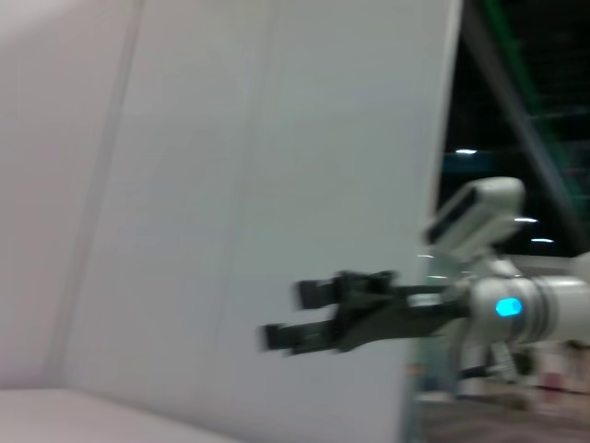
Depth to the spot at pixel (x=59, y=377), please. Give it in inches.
Roughly 45.4in.
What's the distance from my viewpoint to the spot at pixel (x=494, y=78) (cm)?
It's roughly 463.2cm from the lens.
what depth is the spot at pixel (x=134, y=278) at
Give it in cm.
About 113.5cm from the camera.
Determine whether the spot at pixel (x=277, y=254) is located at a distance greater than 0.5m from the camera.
Yes
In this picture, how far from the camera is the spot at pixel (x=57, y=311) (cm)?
It's roughly 117.3cm from the lens.
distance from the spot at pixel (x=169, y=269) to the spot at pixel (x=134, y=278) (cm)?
My estimate is 8.2cm.
